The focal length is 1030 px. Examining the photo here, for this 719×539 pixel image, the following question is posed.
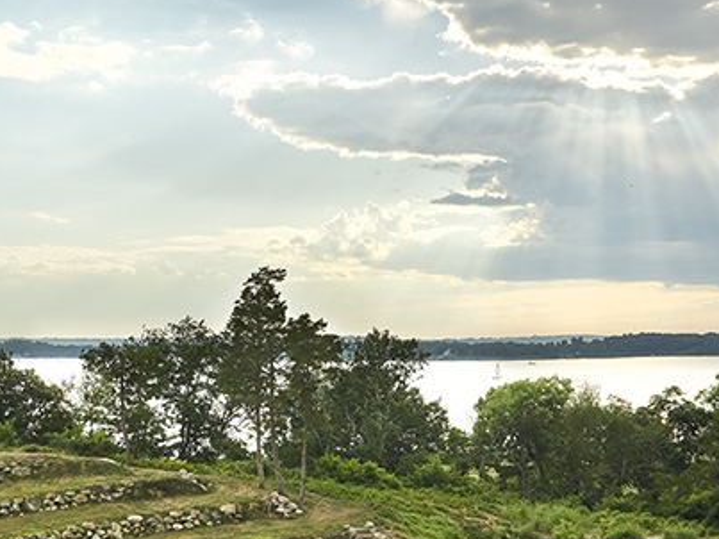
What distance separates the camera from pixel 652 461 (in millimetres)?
65486

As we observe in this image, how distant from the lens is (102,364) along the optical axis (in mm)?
50168

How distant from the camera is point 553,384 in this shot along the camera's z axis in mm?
73485

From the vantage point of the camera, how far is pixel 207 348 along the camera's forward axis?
152ft

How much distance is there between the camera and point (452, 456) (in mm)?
69853

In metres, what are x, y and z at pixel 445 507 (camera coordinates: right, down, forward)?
(3.76, 10.94, 47.21)

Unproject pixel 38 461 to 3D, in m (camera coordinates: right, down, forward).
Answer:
(-11.20, 6.68, 34.59)

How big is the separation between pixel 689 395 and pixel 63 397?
43611 mm

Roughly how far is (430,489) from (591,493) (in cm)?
1589

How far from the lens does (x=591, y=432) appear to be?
221ft

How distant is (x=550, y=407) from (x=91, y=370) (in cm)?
3355

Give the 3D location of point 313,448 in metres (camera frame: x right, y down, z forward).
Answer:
(-3.00, 11.01, 62.42)

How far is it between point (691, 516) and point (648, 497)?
566 centimetres

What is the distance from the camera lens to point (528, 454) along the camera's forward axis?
70667mm

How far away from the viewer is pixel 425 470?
2181 inches

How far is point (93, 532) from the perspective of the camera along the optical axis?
28.8 m
